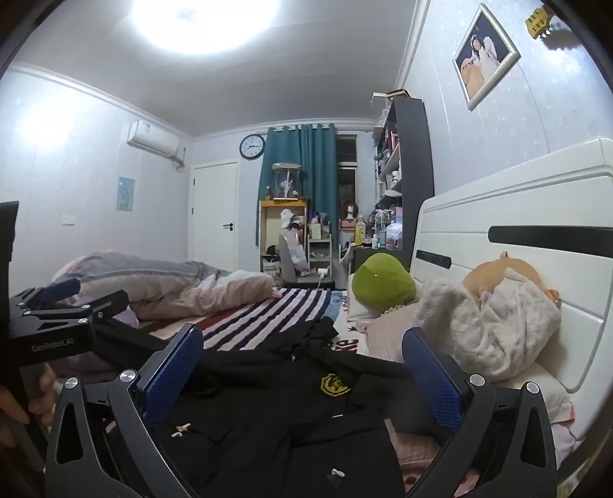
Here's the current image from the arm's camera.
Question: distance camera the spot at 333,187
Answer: 10.2 feet.

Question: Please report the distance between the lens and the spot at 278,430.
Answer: 1.2 feet.

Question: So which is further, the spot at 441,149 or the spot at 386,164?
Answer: The spot at 386,164.

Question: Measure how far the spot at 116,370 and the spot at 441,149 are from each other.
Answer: 6.3 feet.

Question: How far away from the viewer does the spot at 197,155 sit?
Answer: 11.4 feet.

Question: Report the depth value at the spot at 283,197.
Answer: 10.3 feet.

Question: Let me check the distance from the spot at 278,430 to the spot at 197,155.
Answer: 13.5 feet.

